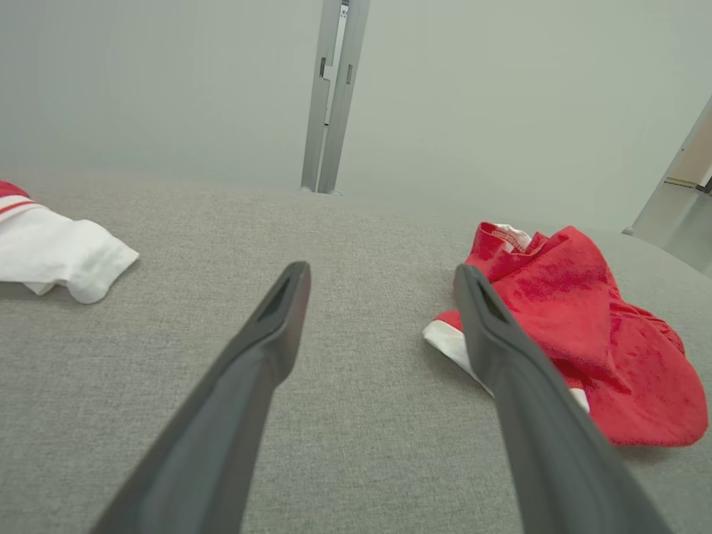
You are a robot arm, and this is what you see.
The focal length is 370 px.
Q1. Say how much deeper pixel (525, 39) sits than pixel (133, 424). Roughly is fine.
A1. approximately 525 millimeters

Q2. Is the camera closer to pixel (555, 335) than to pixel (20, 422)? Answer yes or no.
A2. no

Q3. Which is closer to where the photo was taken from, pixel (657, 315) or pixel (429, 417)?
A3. pixel (429, 417)

